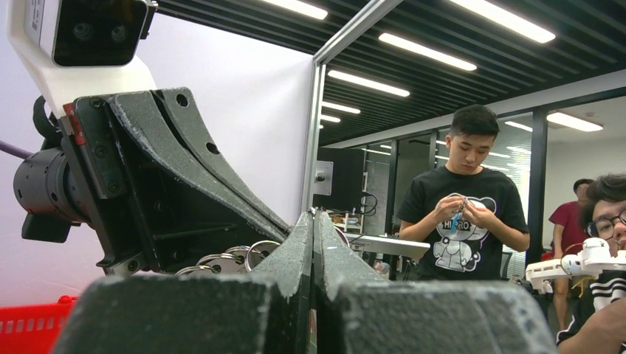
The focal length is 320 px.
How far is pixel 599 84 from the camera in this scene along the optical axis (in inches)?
125.08

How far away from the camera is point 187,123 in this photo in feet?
0.588

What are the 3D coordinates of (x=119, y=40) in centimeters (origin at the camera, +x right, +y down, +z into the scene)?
(-10.7, -7.4, 16.9)

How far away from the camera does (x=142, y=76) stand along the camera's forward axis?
192 millimetres

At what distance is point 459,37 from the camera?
9.540ft

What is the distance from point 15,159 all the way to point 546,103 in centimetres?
443.5

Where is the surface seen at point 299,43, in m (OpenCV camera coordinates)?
(-0.180, -1.298, 3.060)

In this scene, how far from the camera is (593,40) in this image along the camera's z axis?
9.041ft

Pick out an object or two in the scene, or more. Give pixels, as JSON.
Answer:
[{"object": "rings", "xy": [229, 258]}]

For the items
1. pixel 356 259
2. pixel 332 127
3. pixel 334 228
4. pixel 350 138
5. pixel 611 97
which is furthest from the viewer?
pixel 350 138

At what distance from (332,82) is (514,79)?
2.094 metres

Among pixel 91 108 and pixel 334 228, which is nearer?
pixel 334 228

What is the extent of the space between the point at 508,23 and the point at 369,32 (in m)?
1.116

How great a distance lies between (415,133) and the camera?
500.7 centimetres

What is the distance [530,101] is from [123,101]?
454.5 centimetres

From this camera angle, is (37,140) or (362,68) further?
(362,68)

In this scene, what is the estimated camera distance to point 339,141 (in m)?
6.155

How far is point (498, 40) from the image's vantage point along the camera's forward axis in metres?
2.901
